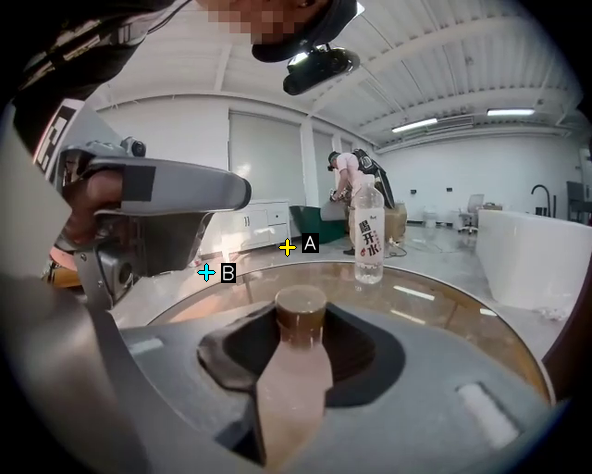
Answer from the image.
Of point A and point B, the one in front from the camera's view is point B.
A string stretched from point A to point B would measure 129 centimeters.
